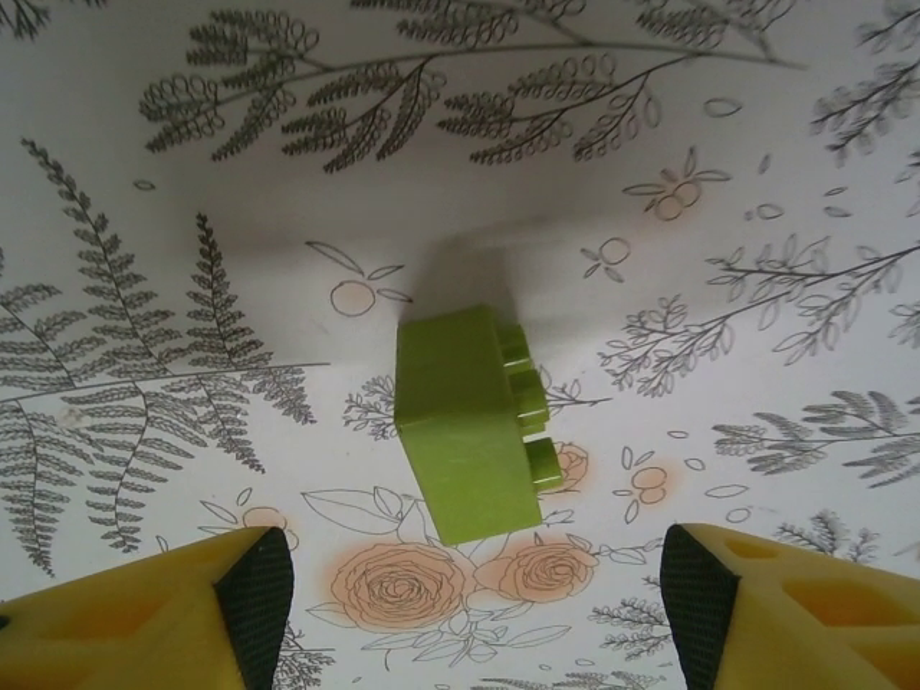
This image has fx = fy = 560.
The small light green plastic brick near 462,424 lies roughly 2.3 centimetres from the fingertips.
